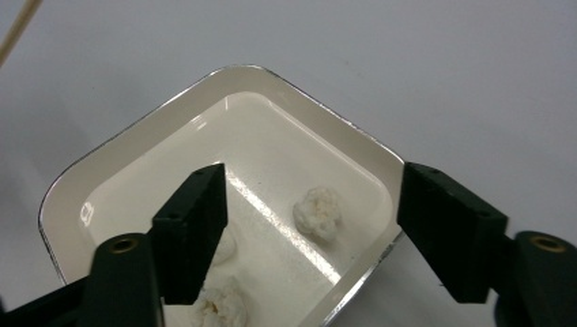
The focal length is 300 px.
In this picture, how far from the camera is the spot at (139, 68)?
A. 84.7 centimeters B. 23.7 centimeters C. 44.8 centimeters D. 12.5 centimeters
B. 23.7 centimeters
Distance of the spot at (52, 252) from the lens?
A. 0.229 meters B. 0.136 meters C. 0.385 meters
B. 0.136 meters
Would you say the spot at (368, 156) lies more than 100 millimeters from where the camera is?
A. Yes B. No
A. Yes
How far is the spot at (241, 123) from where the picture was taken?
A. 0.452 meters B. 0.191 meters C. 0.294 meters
B. 0.191 meters
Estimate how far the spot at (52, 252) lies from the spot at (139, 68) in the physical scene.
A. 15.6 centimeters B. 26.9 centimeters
A. 15.6 centimeters
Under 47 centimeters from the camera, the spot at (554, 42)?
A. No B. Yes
B. Yes
